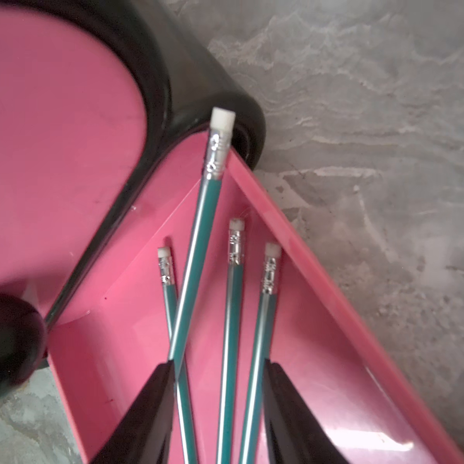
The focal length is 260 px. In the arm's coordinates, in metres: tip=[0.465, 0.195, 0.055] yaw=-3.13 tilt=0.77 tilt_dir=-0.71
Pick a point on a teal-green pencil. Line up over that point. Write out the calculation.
Teal-green pencil: at (164, 252)
Spot straight below the gripper: (252, 354)
Error right in the picture ≈ -0.052 m
Error up in the picture ≈ 0.039 m
Picture right, in the arm's axes = (cos(yaw), sin(yaw)) = (cos(-3.13), sin(-3.13)) = (-1.000, -0.012)
Picture up, in the arm's axes = (-sin(yaw), cos(yaw)) = (0.012, -1.000)
Move = error right · picture right + error up · picture up = -0.052 · (-1.000, -0.012) + 0.039 · (0.012, -1.000) = (0.052, -0.038) m
Goal = tip + move = (0.465, 0.195) + (0.052, -0.038) = (0.517, 0.157) m
Distance to move = √(0.052² + (-0.038)²) = 0.064 m
Already lined up (within 0.02 m)? 0.064 ≥ 0.02, so no
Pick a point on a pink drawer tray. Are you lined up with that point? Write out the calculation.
Pink drawer tray: at (108, 348)
Spot straight below the gripper: (252, 354)
Error right in the picture ≈ -0.106 m
Error up in the picture ≈ -0.024 m, after correcting for the viewing angle (in raw pixels, the point is above the landing spot)
Picture right, in the arm's axes = (cos(yaw), sin(yaw)) = (cos(-3.13), sin(-3.13)) = (-1.000, -0.012)
Picture up, in the arm's axes = (-sin(yaw), cos(yaw)) = (0.012, -1.000)
Move = error right · picture right + error up · picture up = -0.106 · (-1.000, -0.012) + (-0.024) · (0.012, -1.000) = (0.106, 0.025) m
Goal = tip + move = (0.465, 0.195) + (0.106, 0.025) = (0.571, 0.220) m
Distance to move = √(0.106² + 0.025²) = 0.109 m
Lined up (within 0.02 m)? 0.109 ≥ 0.02, so no
